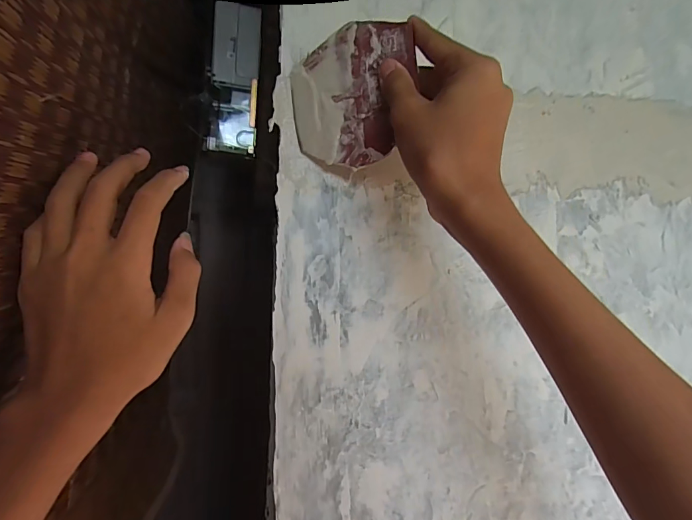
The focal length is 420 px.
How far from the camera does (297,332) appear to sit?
319 mm

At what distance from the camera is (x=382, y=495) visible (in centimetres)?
32.8

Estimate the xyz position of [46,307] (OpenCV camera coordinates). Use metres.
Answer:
(-0.162, 0.026, 0.226)

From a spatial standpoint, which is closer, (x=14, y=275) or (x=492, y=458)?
(x=14, y=275)

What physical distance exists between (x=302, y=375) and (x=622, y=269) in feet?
0.93

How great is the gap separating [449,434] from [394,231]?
0.554 ft

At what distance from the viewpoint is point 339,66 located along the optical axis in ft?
0.99

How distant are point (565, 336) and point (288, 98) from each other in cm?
24.6

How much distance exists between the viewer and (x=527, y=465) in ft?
1.13

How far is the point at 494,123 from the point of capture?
0.24 metres

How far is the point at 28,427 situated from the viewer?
0.666 feet

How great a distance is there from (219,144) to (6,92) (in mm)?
349

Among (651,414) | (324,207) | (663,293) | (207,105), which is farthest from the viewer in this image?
(207,105)

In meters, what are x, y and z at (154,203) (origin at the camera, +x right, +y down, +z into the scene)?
(-0.113, -0.034, 0.248)

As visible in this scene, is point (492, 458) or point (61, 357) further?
point (492, 458)

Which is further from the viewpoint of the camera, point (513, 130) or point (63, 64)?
point (513, 130)

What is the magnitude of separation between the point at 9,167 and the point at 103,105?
0.383 ft

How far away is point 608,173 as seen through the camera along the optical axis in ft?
1.17

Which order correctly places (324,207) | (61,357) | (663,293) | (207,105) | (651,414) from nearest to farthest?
(651,414)
(61,357)
(324,207)
(663,293)
(207,105)

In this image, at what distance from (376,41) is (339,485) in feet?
1.08

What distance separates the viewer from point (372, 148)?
0.29m

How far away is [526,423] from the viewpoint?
0.34 meters

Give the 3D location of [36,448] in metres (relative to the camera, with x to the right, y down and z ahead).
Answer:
(-0.150, 0.091, 0.202)
